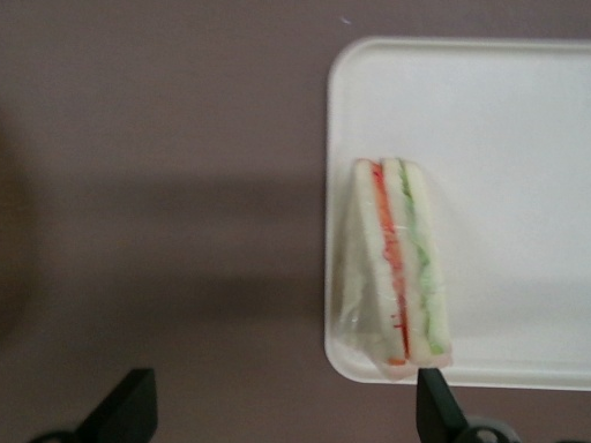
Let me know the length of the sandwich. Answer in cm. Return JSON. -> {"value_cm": 15.2}
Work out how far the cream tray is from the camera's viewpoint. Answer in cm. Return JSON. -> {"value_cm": 32.9}
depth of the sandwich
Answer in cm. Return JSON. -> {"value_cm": 28.3}
